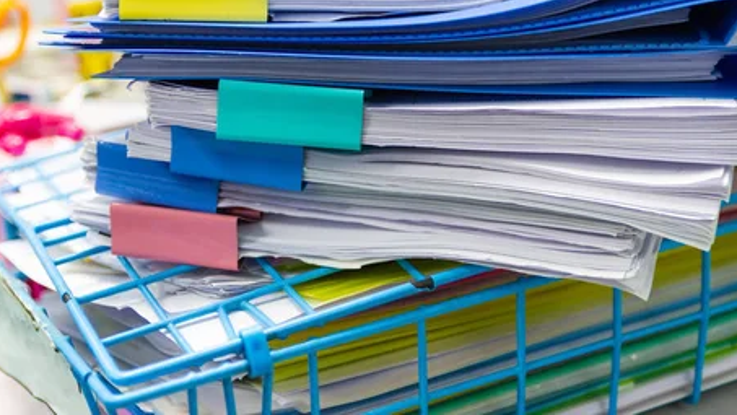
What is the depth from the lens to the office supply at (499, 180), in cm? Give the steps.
Opposite edges: (129, 133), (722, 207)
Real size across the line of sight ≈ 29.9 cm
Size in pixels = sqrt((722 - 129)^2 + (207 - 133)^2) = 598 px
Focal length ≈ 960 px
Depth = focal length * real size / size in pixels = 960 * 29.9 / 598 = 48.0 cm
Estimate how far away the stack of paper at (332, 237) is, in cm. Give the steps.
Opposite edges: (74, 204), (657, 260)
Real size across the line of sight ≈ 29.5 cm
Size in pixels = sqrt((657 - 74)^2 + (260 - 204)^2) = 586 px
Depth = focal length * real size / size in pixels = 960 * 29.5 / 586 = 48.3 cm
